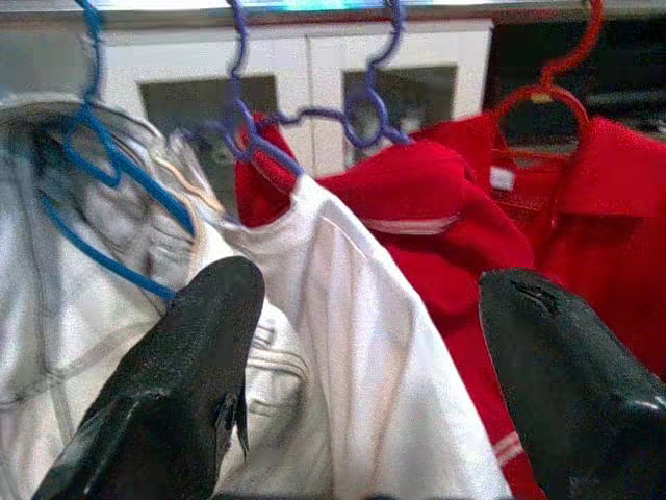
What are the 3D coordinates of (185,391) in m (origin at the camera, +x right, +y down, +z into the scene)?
(-0.022, 0.021, 0.061)

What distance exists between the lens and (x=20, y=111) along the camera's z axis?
277mm

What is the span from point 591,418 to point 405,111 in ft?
3.123

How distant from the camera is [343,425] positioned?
0.922 ft

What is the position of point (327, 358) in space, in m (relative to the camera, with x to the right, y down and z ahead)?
(-0.006, 0.072, 0.277)

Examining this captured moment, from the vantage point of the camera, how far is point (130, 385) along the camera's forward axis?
0.061 metres

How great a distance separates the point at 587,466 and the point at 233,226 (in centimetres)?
26.9

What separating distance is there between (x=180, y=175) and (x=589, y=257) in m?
0.316

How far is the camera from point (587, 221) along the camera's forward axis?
333mm

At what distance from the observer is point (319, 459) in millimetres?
304

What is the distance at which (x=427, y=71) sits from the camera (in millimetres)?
853

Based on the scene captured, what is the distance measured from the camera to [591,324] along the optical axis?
2.83 inches

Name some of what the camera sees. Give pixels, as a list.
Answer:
- purple hanger (249, 125)

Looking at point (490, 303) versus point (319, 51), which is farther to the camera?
point (319, 51)

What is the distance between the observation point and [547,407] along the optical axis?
0.073 m

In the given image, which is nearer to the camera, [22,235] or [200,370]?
[200,370]

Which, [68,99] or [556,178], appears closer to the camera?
[68,99]

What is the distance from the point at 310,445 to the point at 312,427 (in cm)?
1.4
